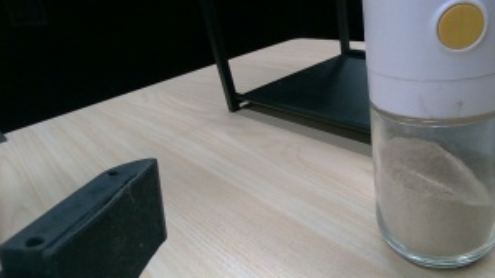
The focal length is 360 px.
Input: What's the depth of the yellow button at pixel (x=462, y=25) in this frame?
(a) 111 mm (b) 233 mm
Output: (a) 111 mm
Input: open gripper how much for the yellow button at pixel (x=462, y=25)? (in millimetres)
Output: 14 mm
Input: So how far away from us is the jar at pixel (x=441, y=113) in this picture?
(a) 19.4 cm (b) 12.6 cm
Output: (b) 12.6 cm
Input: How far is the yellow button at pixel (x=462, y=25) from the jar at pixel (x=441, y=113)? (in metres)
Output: 0.030 m
